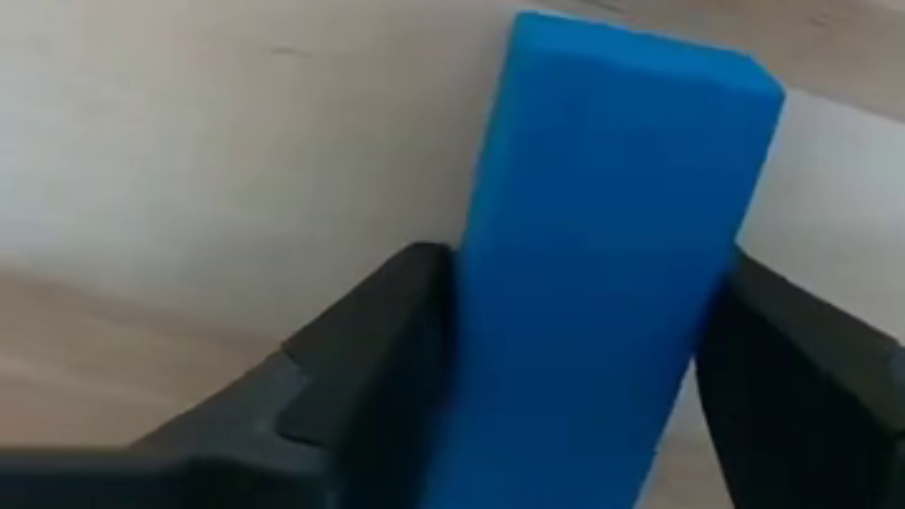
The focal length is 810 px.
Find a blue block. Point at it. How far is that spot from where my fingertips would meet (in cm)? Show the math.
Where the fingertips would meet: at (555, 285), depth ≈ 10.9 cm
Blue block: at (605, 254), depth ≈ 8.4 cm
Ahead = object depth - fingertip depth = 8.4 - 10.9 = -2.5 cm
Right of the fingertips ≈ 0.3 cm
Down from the fingertips ≈ -0.7 cm
Distance = √(ahead² + right² + down²) = √((-2.5)² + 0.3² + (-0.7)²) = 2.6 cm
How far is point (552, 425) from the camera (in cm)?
9.2
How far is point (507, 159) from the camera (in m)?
0.080
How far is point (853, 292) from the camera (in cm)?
10.0
